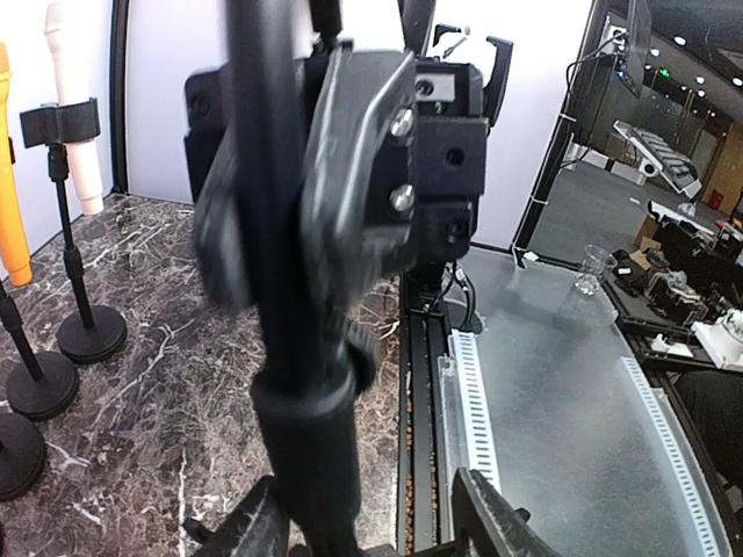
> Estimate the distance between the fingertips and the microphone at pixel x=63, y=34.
roughly 0.424 m
